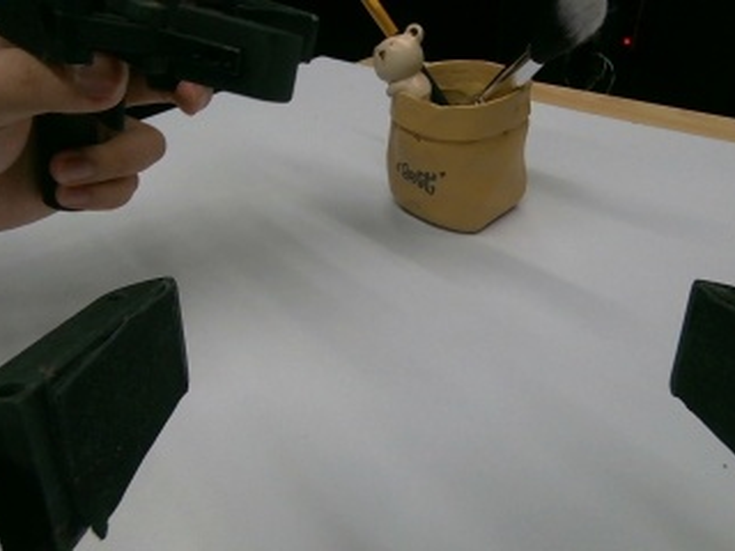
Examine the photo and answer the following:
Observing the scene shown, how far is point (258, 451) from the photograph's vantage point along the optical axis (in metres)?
0.20

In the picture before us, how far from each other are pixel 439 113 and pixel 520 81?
0.05m

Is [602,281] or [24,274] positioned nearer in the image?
[602,281]

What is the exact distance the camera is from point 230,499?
0.18 m

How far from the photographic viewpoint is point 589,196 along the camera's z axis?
1.005 ft

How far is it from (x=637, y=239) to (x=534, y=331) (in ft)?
0.31

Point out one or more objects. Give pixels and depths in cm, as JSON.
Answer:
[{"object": "pot", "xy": [460, 143], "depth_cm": 25.8}]

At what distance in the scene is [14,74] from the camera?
184 millimetres

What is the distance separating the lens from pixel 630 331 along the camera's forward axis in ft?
0.71

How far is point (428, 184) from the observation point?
28.1cm

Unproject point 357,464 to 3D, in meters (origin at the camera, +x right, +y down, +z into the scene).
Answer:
(-0.004, 0.070, 0.185)

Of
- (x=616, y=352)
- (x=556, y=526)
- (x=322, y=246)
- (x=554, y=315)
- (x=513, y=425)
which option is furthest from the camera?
(x=322, y=246)

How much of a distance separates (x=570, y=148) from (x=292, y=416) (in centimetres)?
28.1

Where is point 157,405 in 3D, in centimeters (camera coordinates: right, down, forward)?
(-3.3, 2.0, 7.9)

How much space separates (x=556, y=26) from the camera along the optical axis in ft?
0.71

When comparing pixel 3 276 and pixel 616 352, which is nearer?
pixel 616 352

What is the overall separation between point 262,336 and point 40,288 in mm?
155

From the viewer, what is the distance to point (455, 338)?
0.23m
